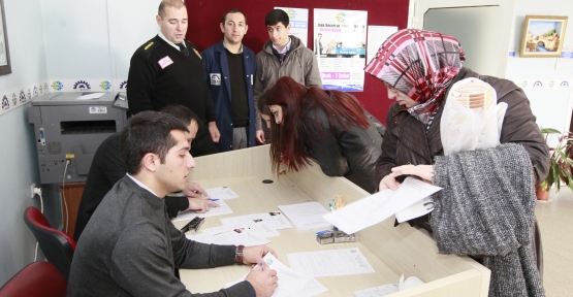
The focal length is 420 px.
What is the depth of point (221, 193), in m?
2.184
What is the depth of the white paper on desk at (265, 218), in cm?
180.4
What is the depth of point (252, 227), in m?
1.716
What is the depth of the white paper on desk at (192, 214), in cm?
190.0
